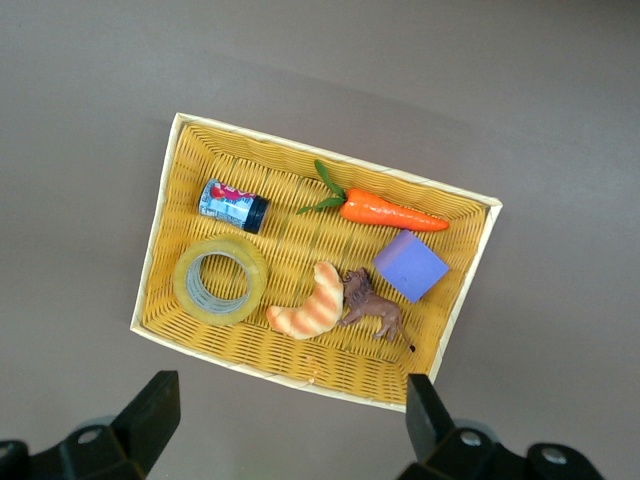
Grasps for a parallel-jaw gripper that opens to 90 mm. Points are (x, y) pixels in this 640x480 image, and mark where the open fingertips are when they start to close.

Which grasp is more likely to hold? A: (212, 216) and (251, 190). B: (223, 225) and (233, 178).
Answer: B

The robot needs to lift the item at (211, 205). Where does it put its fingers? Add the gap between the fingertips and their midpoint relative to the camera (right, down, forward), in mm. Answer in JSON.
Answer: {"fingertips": [[228, 228], [245, 182]], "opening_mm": 64, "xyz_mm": [-109, -46, 493]}

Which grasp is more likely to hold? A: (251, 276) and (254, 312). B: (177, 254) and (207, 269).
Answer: B

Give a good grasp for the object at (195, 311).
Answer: [[186, 241], [210, 264]]

